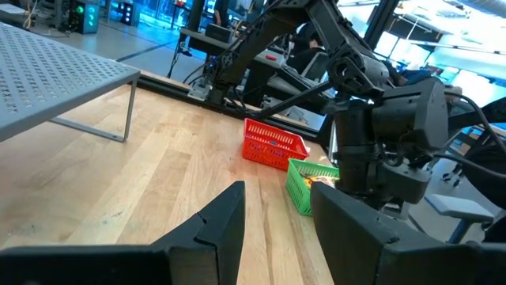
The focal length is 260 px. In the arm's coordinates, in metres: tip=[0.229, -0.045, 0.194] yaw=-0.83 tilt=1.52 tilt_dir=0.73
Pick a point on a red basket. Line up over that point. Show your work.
Red basket: at (273, 146)
Spot straight below the gripper: below the image
Gap right in the image ≈ 0.077 m
Gap up in the image ≈ 0.415 m
Image right, in the arm's axes = (cos(yaw), sin(yaw)) = (cos(-0.83), sin(-0.83)) = (0.675, -0.738)
Image up, in the arm's axes = (-sin(yaw), cos(yaw)) = (0.738, 0.675)
Move = gap right × image right + gap up × image up = 0.077 × (0.675, -0.738) + 0.415 × (0.738, 0.675) = (0.358, 0.223) m
New position = tip + move = (0.229, -0.045) + (0.358, 0.223) = (0.587, 0.178) m
Distance to move = √(0.358² + 0.223²) = 0.422 m
Lined up already (within 0.02 m)? 0.422 ≥ 0.02, so no
